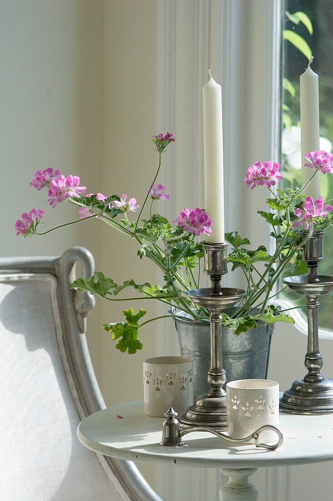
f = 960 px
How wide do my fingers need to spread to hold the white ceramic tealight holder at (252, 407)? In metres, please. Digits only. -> 0.06
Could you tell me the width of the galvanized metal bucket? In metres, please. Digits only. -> 0.12
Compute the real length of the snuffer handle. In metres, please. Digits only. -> 0.15
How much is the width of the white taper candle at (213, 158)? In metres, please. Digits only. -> 0.02
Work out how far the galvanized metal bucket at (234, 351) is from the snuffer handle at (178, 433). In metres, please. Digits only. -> 0.17
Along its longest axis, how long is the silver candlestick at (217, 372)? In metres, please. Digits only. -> 0.24
